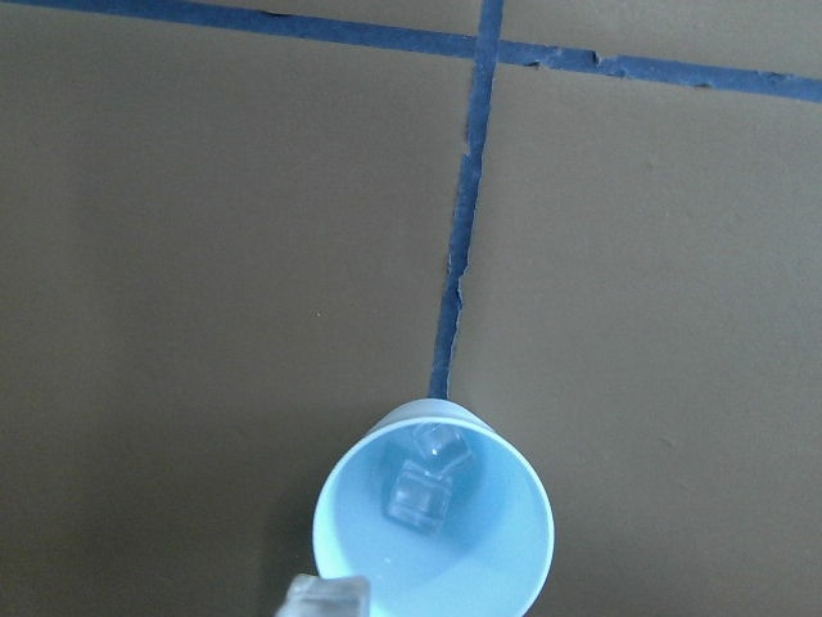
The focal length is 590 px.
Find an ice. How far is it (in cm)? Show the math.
Position in the image: (315, 597)
Edges: (287, 595), (369, 595)
Size in pixels = 369 − 287 = 82 px
Actual size ≈ 2.1 cm
Depth = focal length × actual size / size in pixels = 590 × 2.1 / 82 = 15.1 cm
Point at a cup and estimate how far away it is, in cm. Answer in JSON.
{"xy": [434, 510], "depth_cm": 26.3}
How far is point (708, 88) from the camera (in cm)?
26.2
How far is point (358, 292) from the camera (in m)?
0.27
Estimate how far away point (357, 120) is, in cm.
26.5
